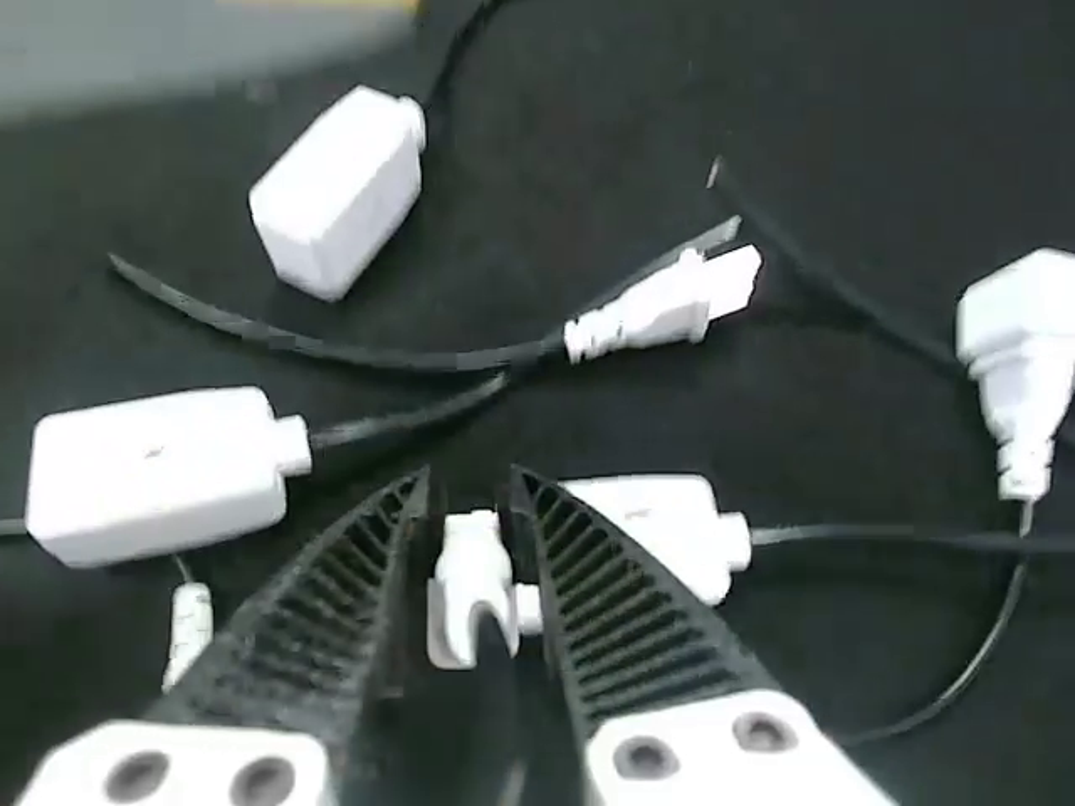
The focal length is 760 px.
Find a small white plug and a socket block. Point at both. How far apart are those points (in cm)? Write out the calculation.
Small white plug: pixel (471, 578), depth: about 11.8 cm
Socket block: pixel (153, 471), depth: about 16.4 cm
Offset across the image: about 7.2 cm
Depth offset = 16.4 - 11.8 = 4.6 cm
Distance = sqrt(offset across the image^2 + depth offset^2) = sqrt(7.2^2 + 4.6^2) = 8.5 cm
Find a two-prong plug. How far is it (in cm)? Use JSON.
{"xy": [664, 306], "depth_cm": 19.5}
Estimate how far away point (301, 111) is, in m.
0.231
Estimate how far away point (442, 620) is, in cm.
12.0
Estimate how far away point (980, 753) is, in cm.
16.9
